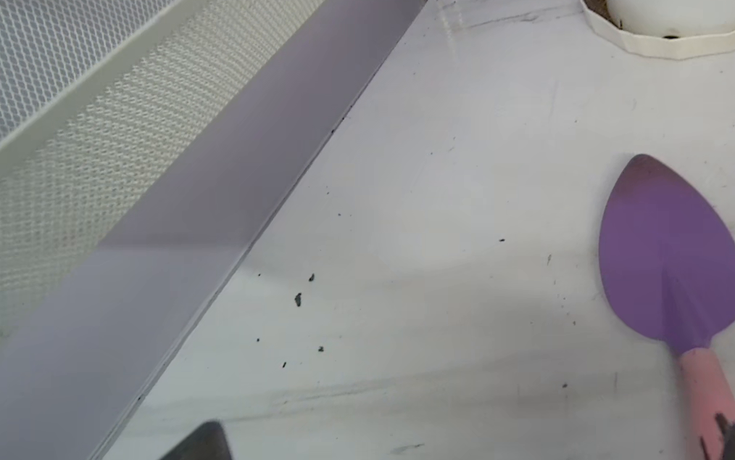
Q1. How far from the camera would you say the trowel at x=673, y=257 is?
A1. Roughly 23.1 centimetres.

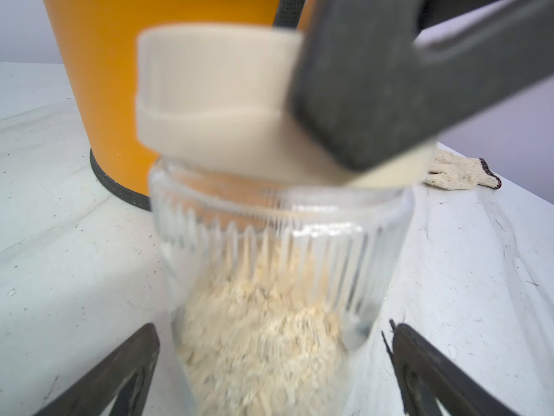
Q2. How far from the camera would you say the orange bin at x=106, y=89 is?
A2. Roughly 16.1 centimetres.

